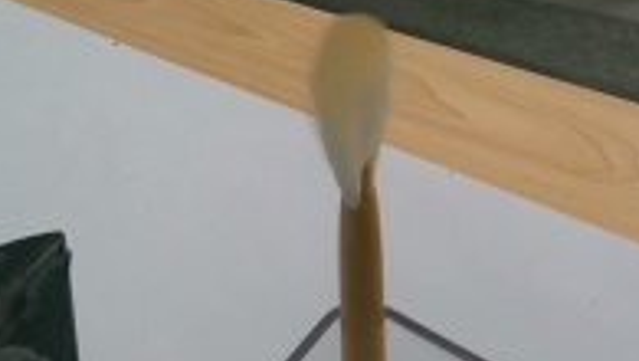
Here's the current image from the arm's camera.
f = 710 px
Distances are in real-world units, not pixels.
The segment joining the spot at pixel <267, 129> and the spot at pixel <198, 300> has a length of 3.7in.
Relative to the camera, the spot at pixel <198, 300> sits at a depth of 10.0in.
Relative to the camera, the spot at pixel <113, 247> sits at a depth of 10.9in.
The camera is separated from the spot at pixel <198, 67> by 15.5in.
